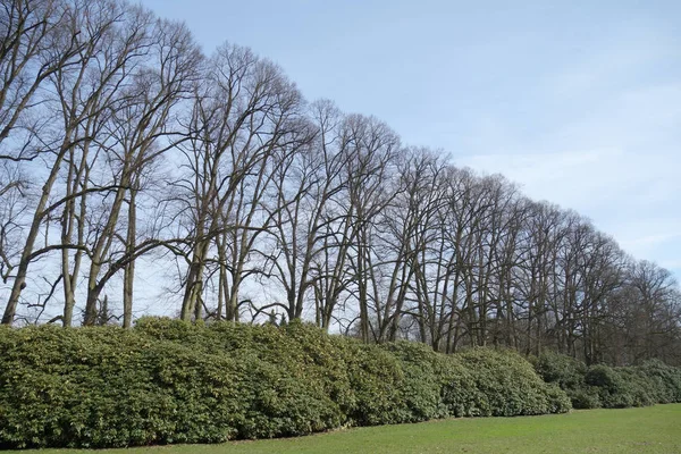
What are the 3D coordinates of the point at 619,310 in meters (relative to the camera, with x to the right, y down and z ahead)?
(23.20, 6.94, 48.47)

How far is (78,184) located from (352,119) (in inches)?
645

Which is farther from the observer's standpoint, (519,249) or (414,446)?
(519,249)

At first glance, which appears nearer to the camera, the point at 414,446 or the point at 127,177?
the point at 414,446

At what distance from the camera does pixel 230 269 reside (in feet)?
72.5

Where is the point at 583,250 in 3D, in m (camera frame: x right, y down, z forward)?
(20.21, 1.93, 48.34)

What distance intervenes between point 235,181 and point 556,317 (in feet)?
106

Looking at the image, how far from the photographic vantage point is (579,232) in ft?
157

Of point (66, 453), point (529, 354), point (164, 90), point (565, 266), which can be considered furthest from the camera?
point (565, 266)

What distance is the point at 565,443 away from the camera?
43.4ft

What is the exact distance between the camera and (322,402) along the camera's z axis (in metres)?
15.0

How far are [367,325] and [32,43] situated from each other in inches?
888

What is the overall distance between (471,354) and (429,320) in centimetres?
1004

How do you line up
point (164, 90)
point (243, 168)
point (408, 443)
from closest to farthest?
point (408, 443), point (164, 90), point (243, 168)

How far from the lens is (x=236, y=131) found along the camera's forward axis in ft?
84.7

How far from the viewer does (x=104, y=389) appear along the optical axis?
11.9 metres

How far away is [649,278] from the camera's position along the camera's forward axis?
60094 millimetres

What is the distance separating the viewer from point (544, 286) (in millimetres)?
44219

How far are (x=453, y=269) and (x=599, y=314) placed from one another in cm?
1829

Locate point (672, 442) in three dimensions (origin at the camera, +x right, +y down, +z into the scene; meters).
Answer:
(7.79, 5.05, 13.66)

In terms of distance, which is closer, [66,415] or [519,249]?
[66,415]

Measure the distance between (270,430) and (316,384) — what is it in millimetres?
2385

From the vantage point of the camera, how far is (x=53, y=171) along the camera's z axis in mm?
18844
